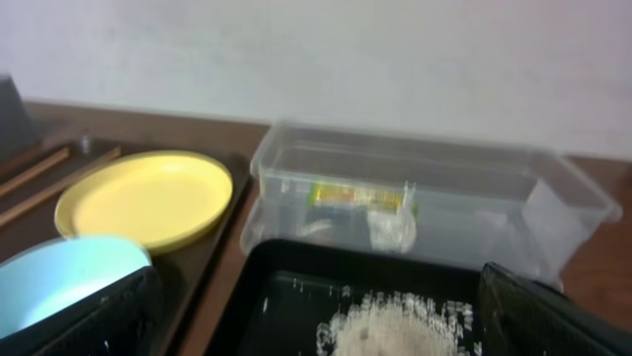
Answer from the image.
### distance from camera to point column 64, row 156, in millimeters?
about 457 mm

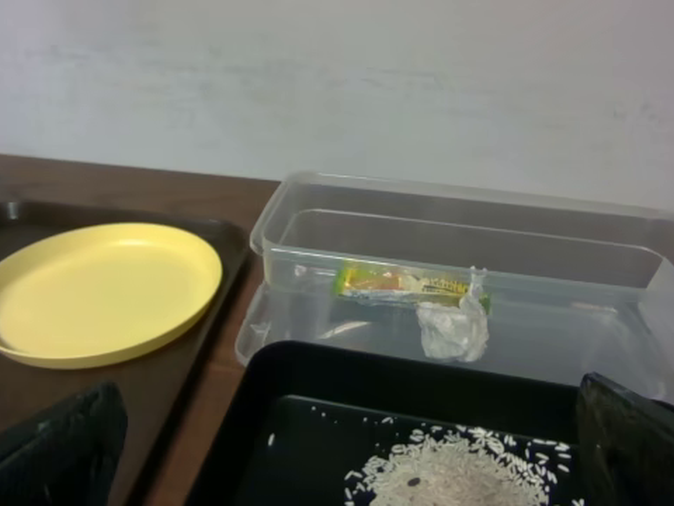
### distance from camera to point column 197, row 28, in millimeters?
about 527 mm

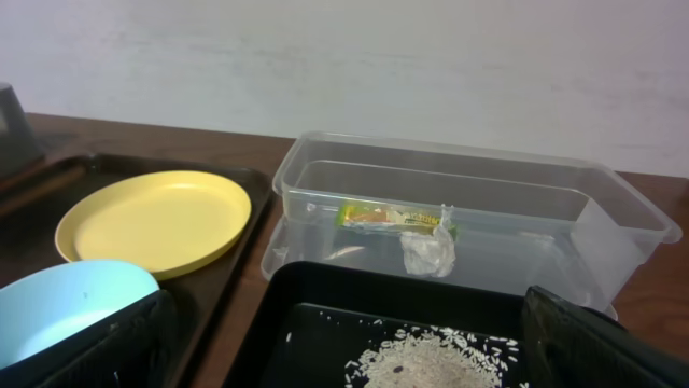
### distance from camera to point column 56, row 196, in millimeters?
about 412 mm

